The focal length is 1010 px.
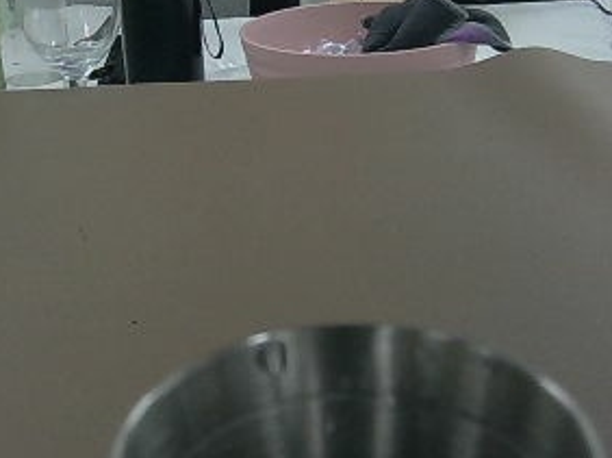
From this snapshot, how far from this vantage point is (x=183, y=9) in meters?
0.85

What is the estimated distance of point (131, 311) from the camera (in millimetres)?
375

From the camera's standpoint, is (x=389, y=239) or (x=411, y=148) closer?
(x=389, y=239)

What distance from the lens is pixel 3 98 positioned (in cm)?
64.2

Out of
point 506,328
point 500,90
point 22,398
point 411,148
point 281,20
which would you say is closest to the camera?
point 22,398

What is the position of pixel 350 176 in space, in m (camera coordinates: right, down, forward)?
(0.021, -0.025, 0.489)

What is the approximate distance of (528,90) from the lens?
600mm

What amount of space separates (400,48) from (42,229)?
39.3 cm

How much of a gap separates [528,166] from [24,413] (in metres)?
0.28

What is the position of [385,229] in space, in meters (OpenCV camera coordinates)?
(0.034, 0.000, 0.432)

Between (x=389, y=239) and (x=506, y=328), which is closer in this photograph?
(x=506, y=328)

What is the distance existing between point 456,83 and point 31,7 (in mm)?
307

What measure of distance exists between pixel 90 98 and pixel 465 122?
0.784 feet

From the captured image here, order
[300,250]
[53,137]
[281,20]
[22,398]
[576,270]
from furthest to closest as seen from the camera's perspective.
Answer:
[281,20] → [53,137] → [300,250] → [576,270] → [22,398]

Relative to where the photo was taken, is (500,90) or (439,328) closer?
(439,328)

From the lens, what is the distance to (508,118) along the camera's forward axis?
562 mm

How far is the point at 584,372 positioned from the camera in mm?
328

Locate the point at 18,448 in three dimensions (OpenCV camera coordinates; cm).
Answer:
(-8.5, 6.4, 30.1)

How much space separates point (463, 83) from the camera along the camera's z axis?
62.5 centimetres

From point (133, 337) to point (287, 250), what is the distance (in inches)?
3.35

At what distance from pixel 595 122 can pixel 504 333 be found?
0.769ft

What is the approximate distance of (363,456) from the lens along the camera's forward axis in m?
0.24

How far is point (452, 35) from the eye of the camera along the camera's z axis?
0.76 metres
